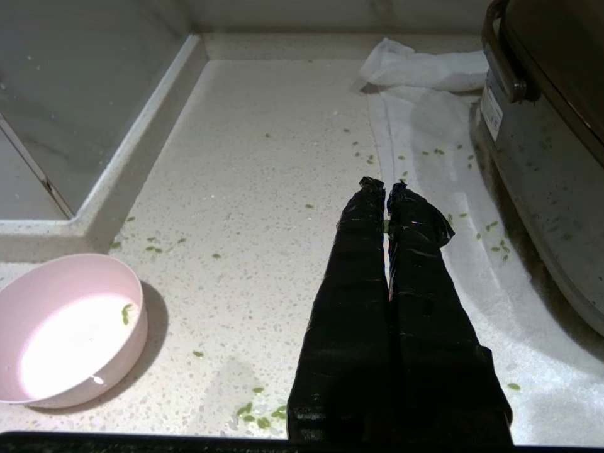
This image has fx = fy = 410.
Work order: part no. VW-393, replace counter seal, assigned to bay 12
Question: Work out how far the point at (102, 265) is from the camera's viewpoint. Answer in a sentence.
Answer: From the viewpoint of this photo, the point at (102, 265) is 32.3 cm away.

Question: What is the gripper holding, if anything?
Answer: Nothing that can be seen.

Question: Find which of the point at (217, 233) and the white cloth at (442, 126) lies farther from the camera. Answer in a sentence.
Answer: Between the white cloth at (442, 126) and the point at (217, 233), the one that lies farther from the camera is the white cloth at (442, 126).

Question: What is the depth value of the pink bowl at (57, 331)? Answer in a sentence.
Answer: The z-distance from the camera to the pink bowl at (57, 331) is 32.3 cm.

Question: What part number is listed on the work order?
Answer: The part number is VW-393.

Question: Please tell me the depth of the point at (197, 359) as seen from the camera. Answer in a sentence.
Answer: Measured from the camera, the point at (197, 359) is 29.9 cm away.

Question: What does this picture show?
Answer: A gripper with black-wrapped fingers reaches over a speckled pale countertop scattered with small green pieces, with a bowl on the left and an appliance on the right.

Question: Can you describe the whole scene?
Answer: A pale speckled counter meets grey walls, with a light pink bowl at the left and a rounded appliance with a handle at the right. White sheet-like material lies beside the appliance, and small green bits are scattered across the surface. Two black-wrapped gripper fingers extend in from the bottom.

